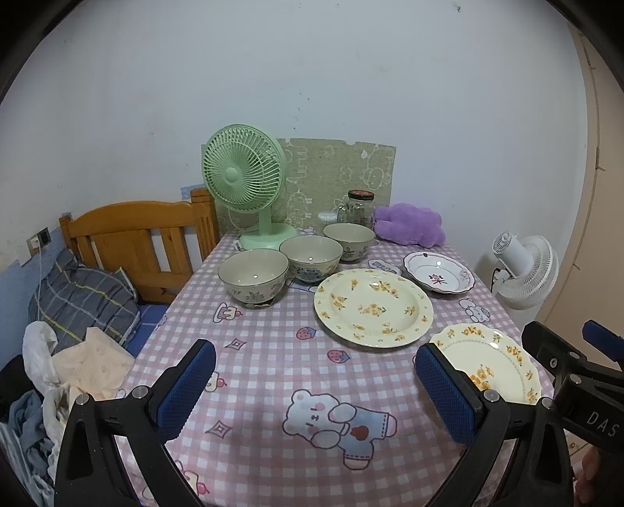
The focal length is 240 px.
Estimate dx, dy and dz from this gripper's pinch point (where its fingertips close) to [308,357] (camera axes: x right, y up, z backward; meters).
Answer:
(-0.008, -0.086, -0.196)

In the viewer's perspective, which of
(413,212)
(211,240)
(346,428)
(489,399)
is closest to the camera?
(489,399)

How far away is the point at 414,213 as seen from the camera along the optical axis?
63.7cm

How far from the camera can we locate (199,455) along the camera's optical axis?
186mm

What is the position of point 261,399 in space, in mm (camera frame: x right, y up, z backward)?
(-66, -157, -264)

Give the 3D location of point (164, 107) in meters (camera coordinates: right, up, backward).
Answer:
(-0.480, 0.529, -0.516)

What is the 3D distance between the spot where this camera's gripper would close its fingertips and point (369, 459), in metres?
0.19

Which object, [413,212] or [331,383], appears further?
[413,212]

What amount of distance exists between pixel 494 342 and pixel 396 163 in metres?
0.55

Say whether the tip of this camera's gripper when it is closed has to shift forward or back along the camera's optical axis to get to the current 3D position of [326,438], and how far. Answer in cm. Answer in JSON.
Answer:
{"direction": "forward", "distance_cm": 9.1}

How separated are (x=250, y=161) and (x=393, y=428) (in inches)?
20.06

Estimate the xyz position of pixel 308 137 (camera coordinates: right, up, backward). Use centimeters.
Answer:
(-1.8, 38.2, -60.4)

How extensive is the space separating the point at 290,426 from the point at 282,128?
27.02 inches

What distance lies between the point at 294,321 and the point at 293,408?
0.16 metres

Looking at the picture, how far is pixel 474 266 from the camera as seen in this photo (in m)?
0.81

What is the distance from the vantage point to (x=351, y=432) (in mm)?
228

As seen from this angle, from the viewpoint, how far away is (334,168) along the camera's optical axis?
652mm

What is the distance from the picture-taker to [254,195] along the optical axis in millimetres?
488

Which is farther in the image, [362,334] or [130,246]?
[130,246]

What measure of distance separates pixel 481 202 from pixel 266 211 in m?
0.73

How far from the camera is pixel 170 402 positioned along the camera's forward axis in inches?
2.50

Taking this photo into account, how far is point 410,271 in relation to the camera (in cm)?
48.4

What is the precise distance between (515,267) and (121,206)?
55.37 inches

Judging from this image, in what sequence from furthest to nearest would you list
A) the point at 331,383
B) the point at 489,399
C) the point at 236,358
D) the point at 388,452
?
the point at 236,358, the point at 331,383, the point at 388,452, the point at 489,399

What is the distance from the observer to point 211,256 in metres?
0.57

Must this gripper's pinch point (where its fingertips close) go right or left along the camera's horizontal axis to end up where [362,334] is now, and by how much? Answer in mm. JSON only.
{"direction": "right", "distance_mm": 67}
